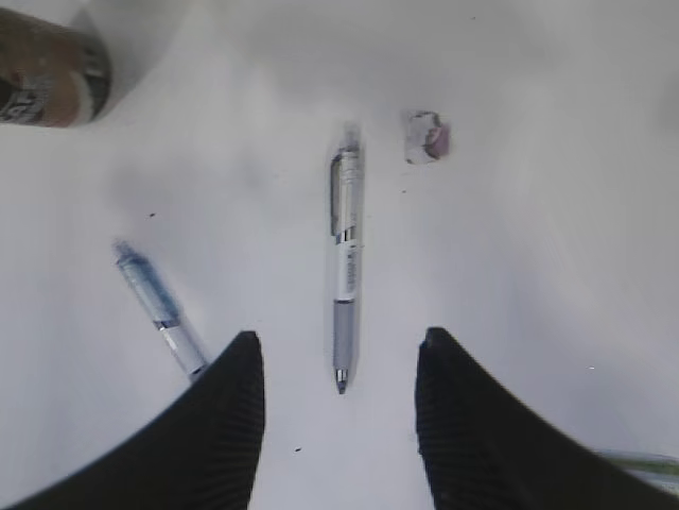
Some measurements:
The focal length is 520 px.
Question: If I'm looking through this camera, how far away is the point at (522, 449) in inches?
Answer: 2.8 inches.

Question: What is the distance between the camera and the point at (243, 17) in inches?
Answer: 11.6 inches.

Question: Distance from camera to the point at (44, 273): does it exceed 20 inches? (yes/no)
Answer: No.

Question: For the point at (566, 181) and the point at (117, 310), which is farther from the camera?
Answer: The point at (117, 310).

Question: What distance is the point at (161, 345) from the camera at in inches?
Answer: 13.1 inches.

